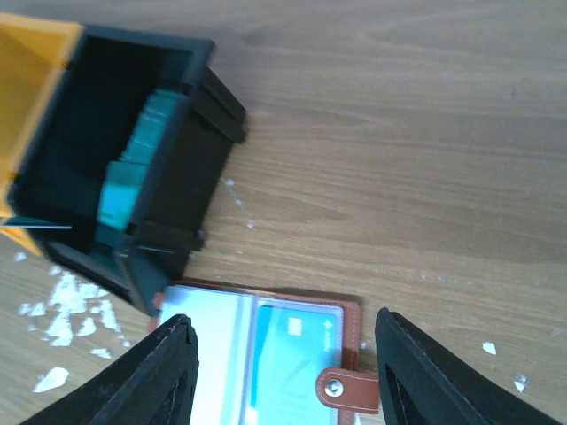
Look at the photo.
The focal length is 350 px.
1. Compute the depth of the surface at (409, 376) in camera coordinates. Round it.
8 cm
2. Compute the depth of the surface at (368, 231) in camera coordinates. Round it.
23 cm
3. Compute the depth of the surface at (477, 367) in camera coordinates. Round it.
20 cm
